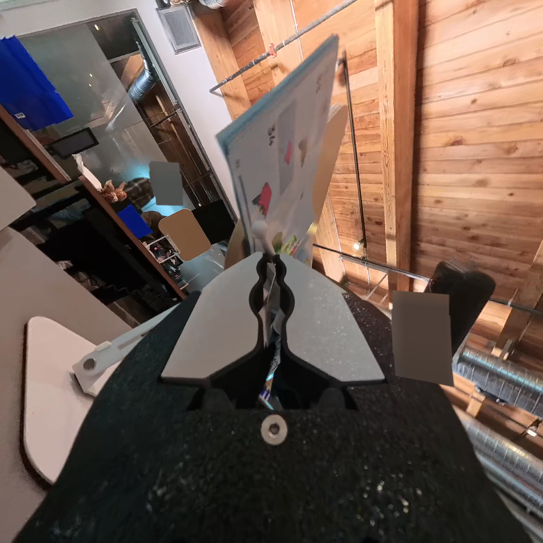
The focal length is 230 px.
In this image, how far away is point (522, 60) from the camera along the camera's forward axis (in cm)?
155.0

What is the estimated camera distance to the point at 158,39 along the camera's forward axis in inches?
109.44

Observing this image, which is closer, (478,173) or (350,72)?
(478,173)

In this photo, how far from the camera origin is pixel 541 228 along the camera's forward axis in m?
2.010

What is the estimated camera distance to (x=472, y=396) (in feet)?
11.709

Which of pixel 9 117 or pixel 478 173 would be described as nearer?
pixel 9 117

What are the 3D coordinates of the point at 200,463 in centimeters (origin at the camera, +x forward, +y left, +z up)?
(4.5, 1.4, -3.8)

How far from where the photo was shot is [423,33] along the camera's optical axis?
1.808 metres

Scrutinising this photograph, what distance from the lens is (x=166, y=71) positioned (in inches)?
115.10

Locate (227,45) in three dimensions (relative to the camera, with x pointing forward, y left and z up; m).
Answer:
(3.168, 0.612, 3.149)

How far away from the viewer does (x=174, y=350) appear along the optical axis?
0.232 feet

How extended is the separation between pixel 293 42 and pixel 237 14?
3.516ft

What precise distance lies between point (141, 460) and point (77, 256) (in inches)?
69.41

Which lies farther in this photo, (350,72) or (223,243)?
(223,243)

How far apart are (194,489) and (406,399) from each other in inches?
2.06

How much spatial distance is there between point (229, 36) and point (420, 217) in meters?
3.529

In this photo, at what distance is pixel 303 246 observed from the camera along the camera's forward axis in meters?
0.296
